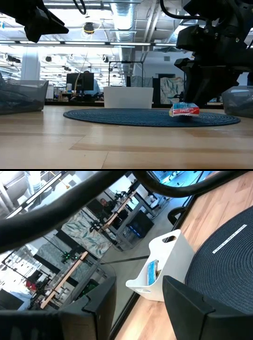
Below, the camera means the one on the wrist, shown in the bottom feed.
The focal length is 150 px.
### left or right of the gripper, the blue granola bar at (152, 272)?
Right.

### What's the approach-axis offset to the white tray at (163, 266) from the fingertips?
23.0 cm.

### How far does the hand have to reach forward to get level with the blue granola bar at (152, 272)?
32.3 cm.

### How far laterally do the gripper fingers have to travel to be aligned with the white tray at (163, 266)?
Right: 7.6 cm.

